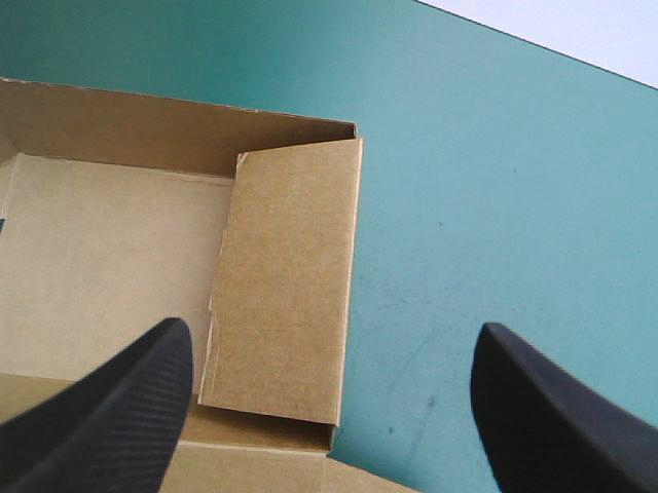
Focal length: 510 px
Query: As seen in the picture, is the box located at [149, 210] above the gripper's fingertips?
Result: yes
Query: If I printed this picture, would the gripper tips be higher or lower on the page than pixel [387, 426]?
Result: higher
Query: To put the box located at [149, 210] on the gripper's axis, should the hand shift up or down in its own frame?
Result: down
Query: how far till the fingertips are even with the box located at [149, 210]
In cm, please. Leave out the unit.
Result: 28.6
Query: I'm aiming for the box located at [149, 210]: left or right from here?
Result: left
